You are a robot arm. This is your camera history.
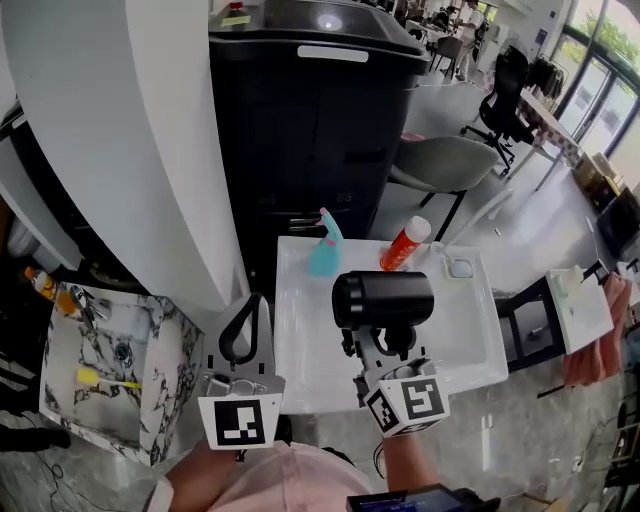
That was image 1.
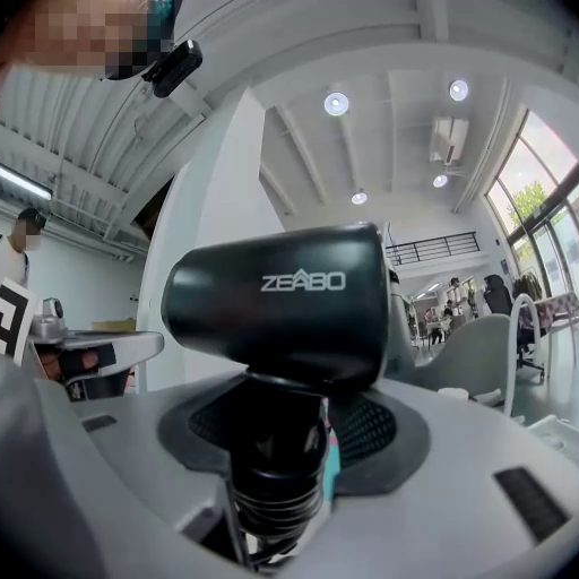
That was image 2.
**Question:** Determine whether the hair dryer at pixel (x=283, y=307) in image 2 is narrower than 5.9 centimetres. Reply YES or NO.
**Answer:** NO

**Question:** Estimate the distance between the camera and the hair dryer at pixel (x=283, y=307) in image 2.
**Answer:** approx. 7.7 centimetres

